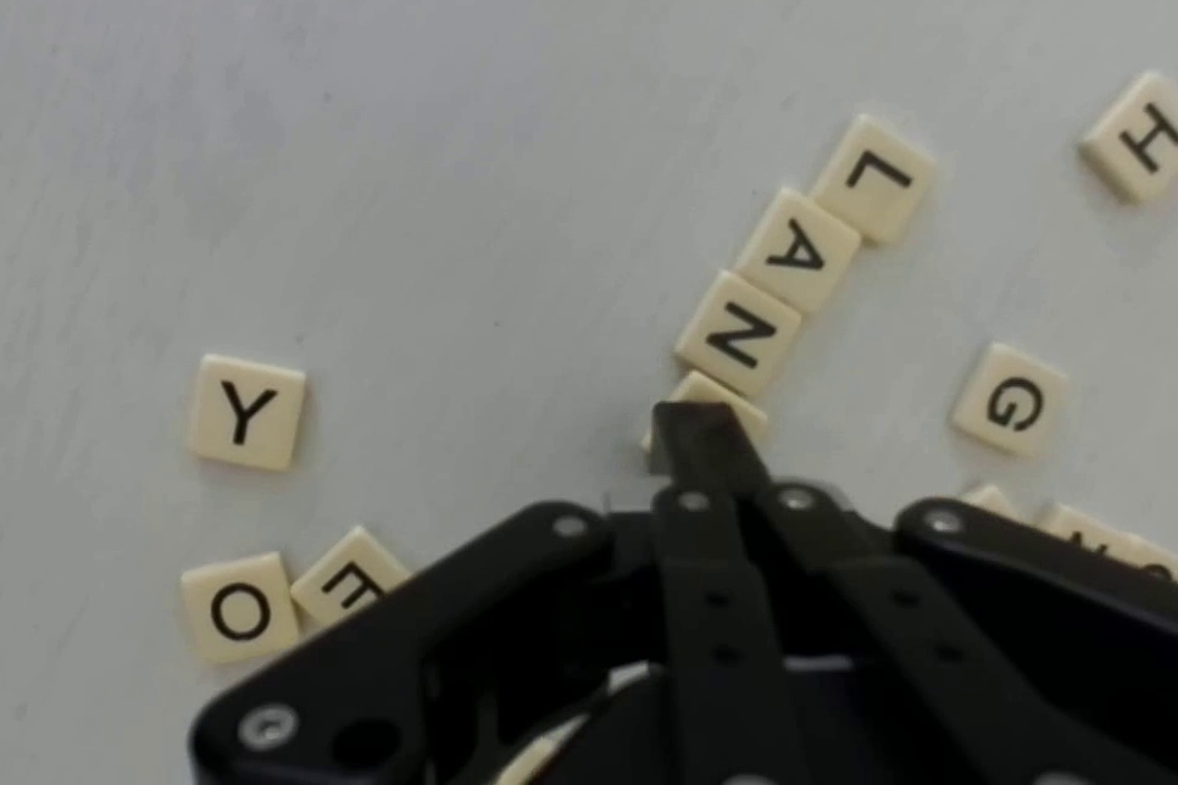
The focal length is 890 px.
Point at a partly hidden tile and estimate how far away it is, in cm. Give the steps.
Location: (243, 622)
Edge pixels: (186, 619), (289, 599)
Size in pixels = √((289 − 186)² + (619 − 599)²) = 105 px
True size ≈ 1.9 cm
Depth = focal length × true size ÷ size in pixels = 890 × 1.9 ÷ 105 = 16.1 cm
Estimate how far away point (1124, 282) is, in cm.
18.5
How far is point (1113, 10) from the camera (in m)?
0.174
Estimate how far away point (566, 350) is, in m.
0.171
